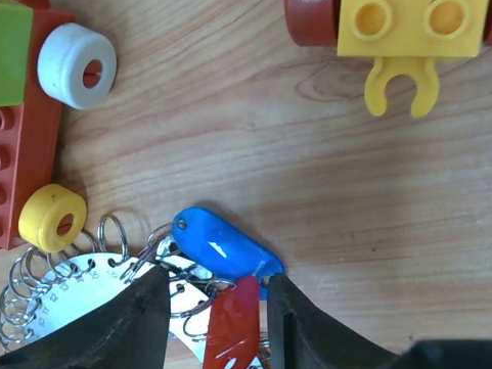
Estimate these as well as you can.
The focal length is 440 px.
Query: If your eyes travel up the frame, which of the blue key located at (216, 246) or the red key located at (234, 314) is the final one they meet?
Result: The blue key.
Query: If the image were displayed upside down on a monitor, which of the red key located at (234, 314) or the blue key located at (216, 246) would a viewer see further up the screen?
Result: The red key.
